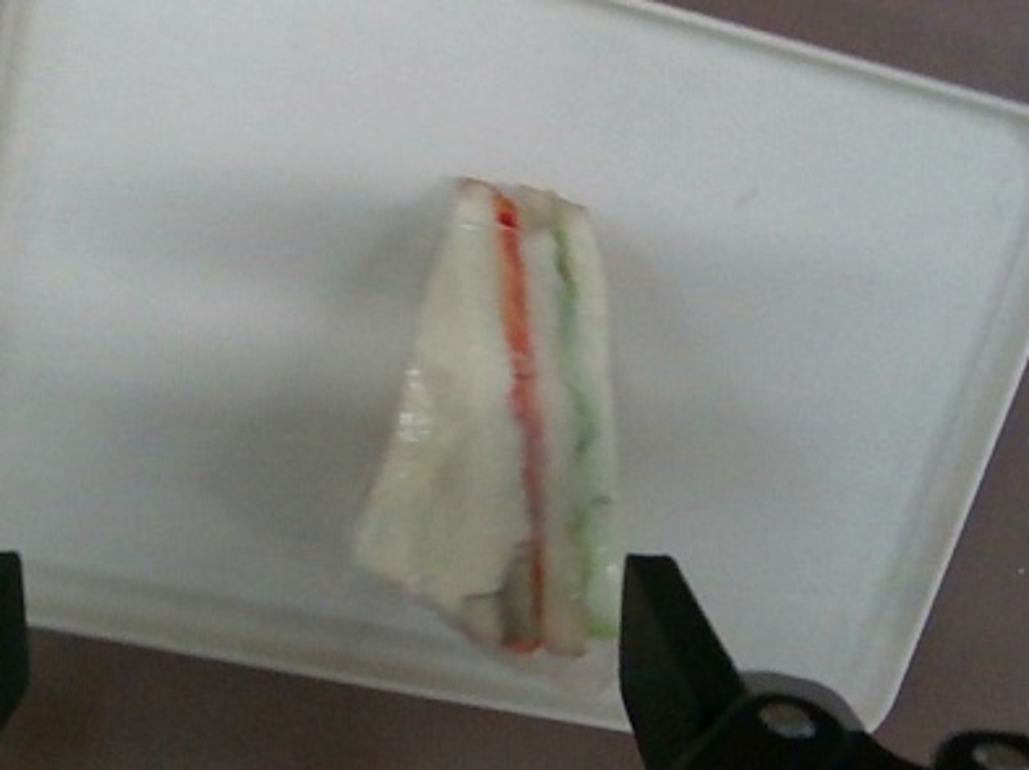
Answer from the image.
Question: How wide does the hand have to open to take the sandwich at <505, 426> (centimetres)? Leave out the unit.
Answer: 8

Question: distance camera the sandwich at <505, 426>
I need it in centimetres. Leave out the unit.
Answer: 35

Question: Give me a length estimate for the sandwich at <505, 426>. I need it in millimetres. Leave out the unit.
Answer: 156

